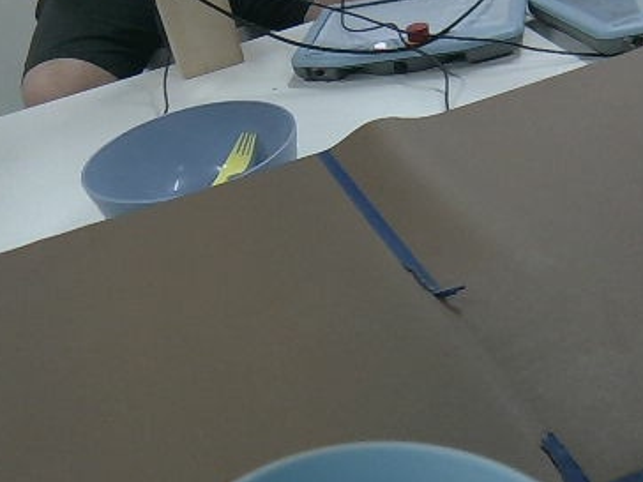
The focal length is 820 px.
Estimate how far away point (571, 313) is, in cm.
43.6
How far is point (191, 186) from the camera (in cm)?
79.1
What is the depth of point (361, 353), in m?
0.45
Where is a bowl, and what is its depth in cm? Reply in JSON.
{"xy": [168, 158], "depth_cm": 80.1}
